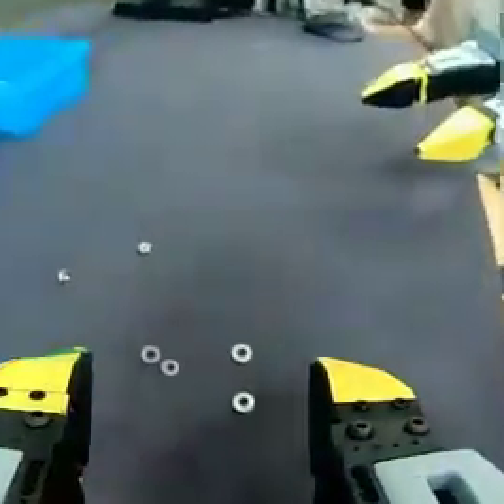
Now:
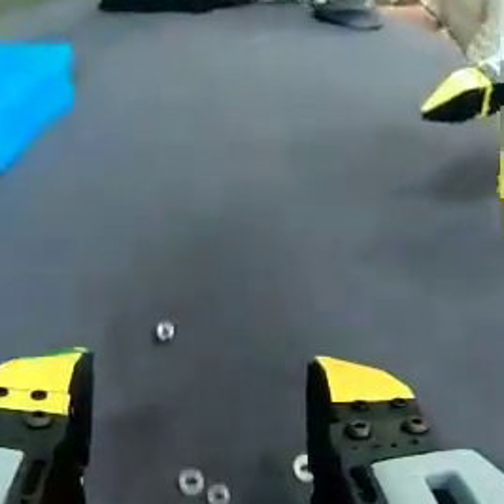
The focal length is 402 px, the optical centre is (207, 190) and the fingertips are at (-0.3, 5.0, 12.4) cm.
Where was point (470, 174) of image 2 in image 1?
[441, 179]
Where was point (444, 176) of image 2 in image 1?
[417, 180]
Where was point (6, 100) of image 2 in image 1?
[30, 83]
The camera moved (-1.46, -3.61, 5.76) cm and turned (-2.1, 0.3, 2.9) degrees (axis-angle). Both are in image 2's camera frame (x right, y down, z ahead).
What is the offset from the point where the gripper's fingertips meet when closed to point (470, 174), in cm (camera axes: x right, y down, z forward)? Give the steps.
Same point in image 1: (441, 179)
Lens distortion: too large to triangulate
Depth by eye ~ 26.3 cm
Right of the camera ~ 20.4 cm
Down from the camera ~ -1.2 cm
Offset = (right, down, depth) - fingertips = (20.4, -1.2, 26.3) - (-0.3, 5.0, 12.4) = (20.7, -6.2, 13.9) cm
Would the fingertips close on that exact spot? no
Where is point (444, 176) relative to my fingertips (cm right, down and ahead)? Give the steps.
Same point in image 1: (417, 180)
Lens distortion: too large to triangulate
Depth by eye ~ 26.2 cm
Right of the camera ~ 17.7 cm
Down from the camera ~ -1.0 cm
Offset = (right, down, depth) - fingertips = (17.7, -1.0, 26.2) - (-0.3, 5.0, 12.4) = (18.0, -6.0, 13.8) cm
Would the fingertips close on that exact spot? no
